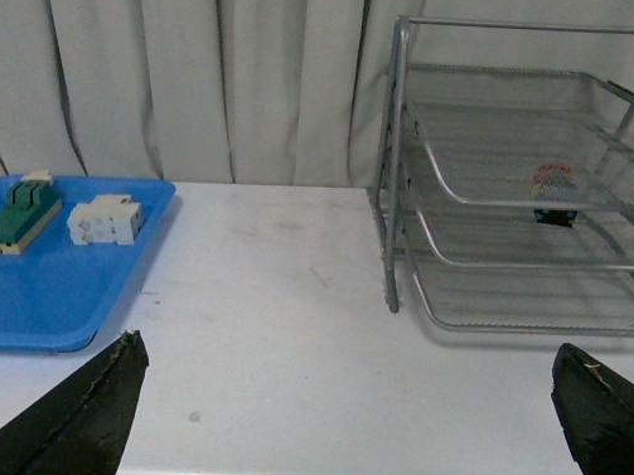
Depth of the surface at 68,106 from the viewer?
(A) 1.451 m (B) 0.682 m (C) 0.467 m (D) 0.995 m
B
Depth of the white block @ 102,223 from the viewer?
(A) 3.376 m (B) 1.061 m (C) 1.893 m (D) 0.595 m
D
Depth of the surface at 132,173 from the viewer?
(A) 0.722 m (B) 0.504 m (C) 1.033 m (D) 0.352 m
A
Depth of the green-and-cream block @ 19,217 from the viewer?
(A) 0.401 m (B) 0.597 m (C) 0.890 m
B
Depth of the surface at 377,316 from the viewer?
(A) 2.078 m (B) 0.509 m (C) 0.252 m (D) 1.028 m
B
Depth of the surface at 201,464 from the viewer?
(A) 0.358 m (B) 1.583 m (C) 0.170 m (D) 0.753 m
A
